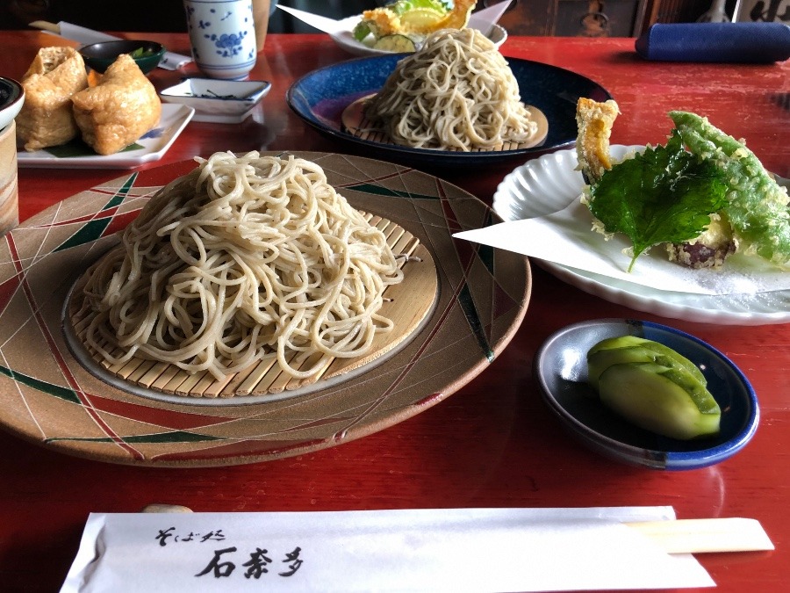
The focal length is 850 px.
* **further back: the small black and blue bowl near column 622, row 433 or the small white dish near column 118, row 159:** The small white dish
* **real distance the small black and blue bowl near column 622, row 433 to the small white dish near column 118, row 159:** 395 mm
* **the plate of soba noodles near column 444, row 103 to the white oval dish near column 366, row 50 straight line:** 202 mm
* **greater camera distance (the white oval dish near column 366, row 50, the plate of soba noodles near column 444, row 103):** The white oval dish
* **longest side of the small black and blue bowl near column 622, row 433:** 109 mm
